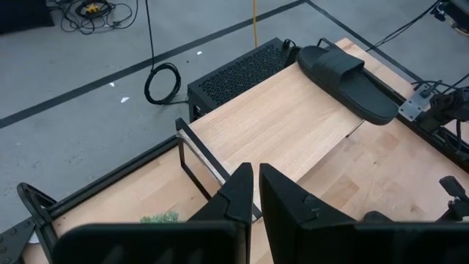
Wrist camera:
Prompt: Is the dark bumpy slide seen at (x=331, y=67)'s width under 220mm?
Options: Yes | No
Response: Yes

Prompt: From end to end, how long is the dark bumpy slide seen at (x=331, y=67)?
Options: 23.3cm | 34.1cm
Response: 23.3cm

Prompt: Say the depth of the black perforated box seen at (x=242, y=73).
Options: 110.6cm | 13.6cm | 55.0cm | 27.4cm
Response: 110.6cm

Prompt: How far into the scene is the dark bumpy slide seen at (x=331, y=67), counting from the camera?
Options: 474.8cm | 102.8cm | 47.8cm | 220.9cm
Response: 47.8cm

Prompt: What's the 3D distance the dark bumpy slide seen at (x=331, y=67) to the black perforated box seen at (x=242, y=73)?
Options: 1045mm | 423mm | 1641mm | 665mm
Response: 665mm

